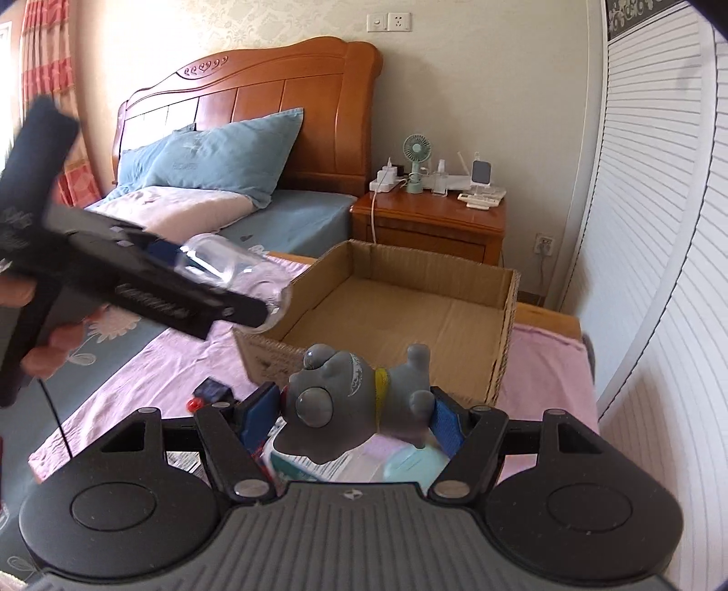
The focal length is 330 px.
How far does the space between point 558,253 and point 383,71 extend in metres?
1.009

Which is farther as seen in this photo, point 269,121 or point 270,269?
point 269,121

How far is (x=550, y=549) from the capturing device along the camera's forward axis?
0.036 m

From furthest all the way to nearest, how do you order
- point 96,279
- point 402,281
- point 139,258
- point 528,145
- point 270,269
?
point 528,145 → point 402,281 → point 270,269 → point 139,258 → point 96,279

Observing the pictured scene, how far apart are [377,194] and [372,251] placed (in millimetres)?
684

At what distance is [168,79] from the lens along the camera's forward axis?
4.345ft

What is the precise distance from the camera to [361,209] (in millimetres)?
1013

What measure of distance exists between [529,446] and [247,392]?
32.3 centimetres

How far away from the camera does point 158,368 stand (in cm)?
38.1

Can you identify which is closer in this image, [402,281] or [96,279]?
[96,279]

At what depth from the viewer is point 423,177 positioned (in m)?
1.122

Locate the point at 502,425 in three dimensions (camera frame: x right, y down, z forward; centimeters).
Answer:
(4.0, 3.1, 8.1)

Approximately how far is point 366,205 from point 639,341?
2.743ft

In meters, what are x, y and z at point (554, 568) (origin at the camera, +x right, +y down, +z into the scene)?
(0.030, 0.038, 0.032)

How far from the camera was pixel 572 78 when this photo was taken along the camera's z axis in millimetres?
799

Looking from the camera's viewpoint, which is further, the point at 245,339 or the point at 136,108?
the point at 136,108

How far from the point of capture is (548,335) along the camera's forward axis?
1.330 feet

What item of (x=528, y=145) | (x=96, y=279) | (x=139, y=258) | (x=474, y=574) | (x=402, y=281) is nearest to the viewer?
(x=474, y=574)

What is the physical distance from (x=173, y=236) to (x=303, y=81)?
80.2 centimetres

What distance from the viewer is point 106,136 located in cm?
175.8

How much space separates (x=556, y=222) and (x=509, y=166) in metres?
0.291

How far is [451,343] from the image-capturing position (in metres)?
0.385

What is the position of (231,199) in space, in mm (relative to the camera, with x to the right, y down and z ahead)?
(-382, -352, 972)
